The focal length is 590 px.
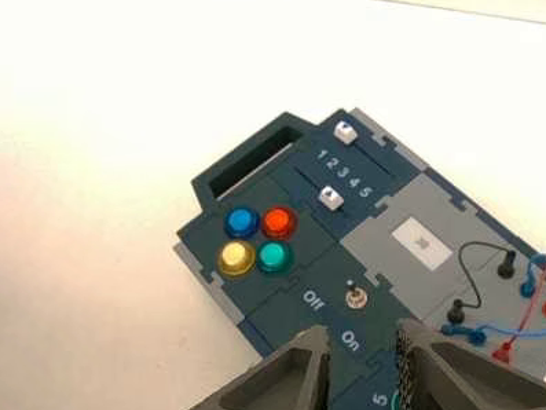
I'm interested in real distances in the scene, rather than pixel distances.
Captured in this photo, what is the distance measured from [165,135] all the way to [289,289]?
31.3 cm

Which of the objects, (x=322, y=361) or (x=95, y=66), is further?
(x=95, y=66)

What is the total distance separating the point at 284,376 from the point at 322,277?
0.382 metres

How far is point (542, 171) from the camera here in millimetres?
580

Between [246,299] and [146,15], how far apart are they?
511 mm

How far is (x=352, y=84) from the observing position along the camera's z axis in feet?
2.280

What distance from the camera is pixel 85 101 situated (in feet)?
2.546

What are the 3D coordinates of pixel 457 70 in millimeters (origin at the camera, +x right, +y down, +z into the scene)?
(215, -156, 672)

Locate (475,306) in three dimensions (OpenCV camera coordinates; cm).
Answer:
(15.7, 7.9, 43.9)

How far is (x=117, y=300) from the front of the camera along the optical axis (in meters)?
0.611

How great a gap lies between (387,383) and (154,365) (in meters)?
0.243

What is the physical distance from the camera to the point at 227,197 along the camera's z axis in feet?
1.780

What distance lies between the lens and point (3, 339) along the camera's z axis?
617 mm

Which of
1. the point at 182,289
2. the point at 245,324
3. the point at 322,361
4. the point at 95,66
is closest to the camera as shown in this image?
the point at 322,361

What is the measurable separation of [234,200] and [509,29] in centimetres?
40.7

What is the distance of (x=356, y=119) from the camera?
0.556 m

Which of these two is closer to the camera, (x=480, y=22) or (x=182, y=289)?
(x=182, y=289)

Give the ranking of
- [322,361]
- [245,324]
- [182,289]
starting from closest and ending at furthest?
1. [322,361]
2. [245,324]
3. [182,289]

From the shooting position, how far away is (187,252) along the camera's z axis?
522 mm

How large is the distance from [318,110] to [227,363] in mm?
308

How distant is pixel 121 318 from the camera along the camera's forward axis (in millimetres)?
600

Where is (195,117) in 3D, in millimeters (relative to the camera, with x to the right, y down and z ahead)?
(-90, -104, 720)
